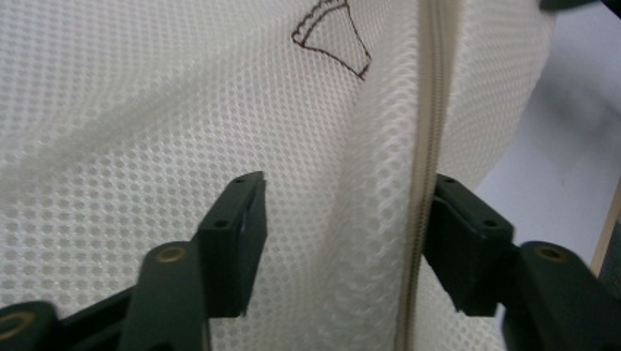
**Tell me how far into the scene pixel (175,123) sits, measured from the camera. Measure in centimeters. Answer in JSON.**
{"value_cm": 14.1}

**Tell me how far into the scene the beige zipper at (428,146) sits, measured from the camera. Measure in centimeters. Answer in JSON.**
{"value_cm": 8.9}

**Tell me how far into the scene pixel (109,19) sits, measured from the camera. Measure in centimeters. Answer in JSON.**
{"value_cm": 14.9}

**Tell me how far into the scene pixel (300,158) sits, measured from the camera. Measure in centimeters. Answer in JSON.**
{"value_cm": 15.8}

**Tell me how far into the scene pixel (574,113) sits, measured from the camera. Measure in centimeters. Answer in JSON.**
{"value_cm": 27.1}

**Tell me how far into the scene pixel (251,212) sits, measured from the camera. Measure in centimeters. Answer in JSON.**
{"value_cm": 8.5}

